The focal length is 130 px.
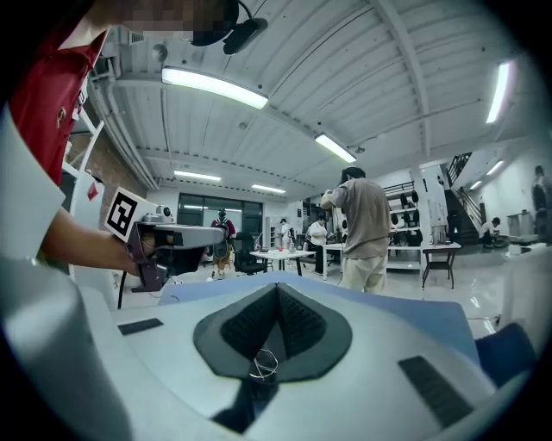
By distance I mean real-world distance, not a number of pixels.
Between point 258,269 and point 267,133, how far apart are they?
8.395 feet

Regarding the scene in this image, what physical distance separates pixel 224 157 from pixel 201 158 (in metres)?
0.629

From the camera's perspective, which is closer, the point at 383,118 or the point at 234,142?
the point at 383,118

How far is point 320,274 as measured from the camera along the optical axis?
2.881 m

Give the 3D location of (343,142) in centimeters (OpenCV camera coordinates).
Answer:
(139.9, -166.0, 238.4)

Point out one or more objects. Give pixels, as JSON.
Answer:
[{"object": "glasses", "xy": [263, 364]}]

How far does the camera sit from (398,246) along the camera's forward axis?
2.369m

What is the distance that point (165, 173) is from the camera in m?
3.185

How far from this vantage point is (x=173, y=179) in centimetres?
365.7

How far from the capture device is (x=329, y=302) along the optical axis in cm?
35.6

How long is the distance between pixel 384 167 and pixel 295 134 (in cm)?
280.7

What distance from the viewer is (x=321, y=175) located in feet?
12.746

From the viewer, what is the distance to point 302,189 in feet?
15.772

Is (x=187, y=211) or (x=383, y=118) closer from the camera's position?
(x=383, y=118)

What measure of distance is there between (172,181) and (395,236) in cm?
691.5

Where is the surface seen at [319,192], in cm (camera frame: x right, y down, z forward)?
(162.5, -107.8, 497.0)

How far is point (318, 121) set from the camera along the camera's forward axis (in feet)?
6.311

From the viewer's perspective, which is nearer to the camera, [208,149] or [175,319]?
[175,319]
